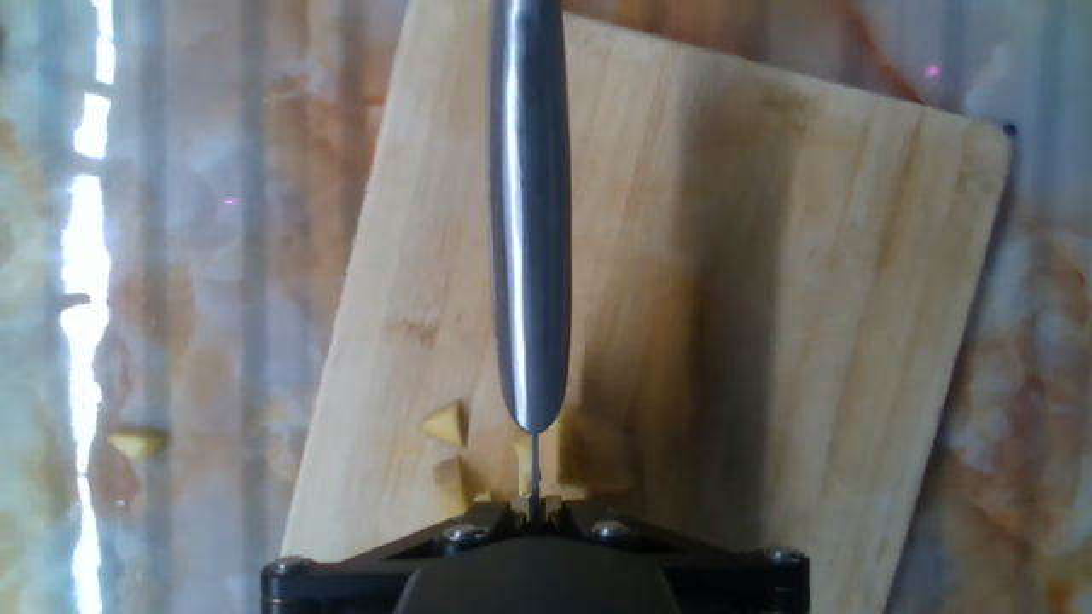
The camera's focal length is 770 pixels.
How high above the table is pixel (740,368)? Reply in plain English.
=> It's 1.6 centimetres up.
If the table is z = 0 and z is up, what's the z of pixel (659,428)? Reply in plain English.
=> It's 1.5 centimetres up.
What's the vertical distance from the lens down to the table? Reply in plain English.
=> The camera is at 31.7 centimetres.
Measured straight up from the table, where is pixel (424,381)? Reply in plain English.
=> It's 1.7 centimetres up.
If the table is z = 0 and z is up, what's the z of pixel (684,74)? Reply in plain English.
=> Its height is 1.7 centimetres.
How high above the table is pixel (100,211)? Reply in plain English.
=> It's 0.0 centimetres up.
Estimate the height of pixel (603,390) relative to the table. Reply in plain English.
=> Its height is 1.6 centimetres.
